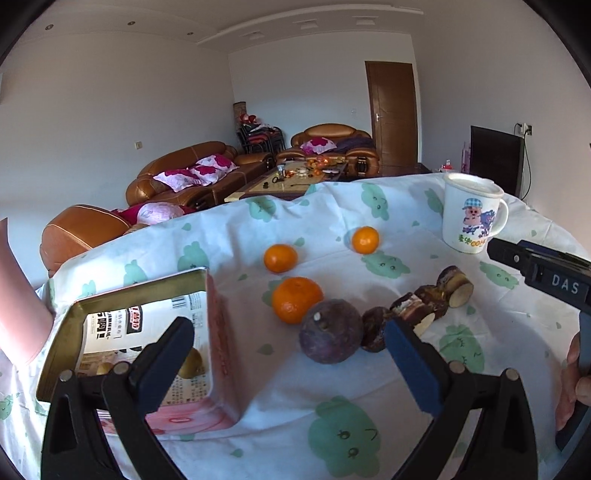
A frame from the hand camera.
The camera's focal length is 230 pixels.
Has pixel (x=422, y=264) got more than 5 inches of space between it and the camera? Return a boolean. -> True
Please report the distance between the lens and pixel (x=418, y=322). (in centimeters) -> About 15.2 centimeters.
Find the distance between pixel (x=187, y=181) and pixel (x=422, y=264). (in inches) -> About 92.1 inches.
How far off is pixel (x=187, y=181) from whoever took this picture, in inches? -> About 83.5 inches.
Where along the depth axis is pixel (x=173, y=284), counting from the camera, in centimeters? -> About 22.0 centimeters.
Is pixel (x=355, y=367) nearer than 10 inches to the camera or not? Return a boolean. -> True
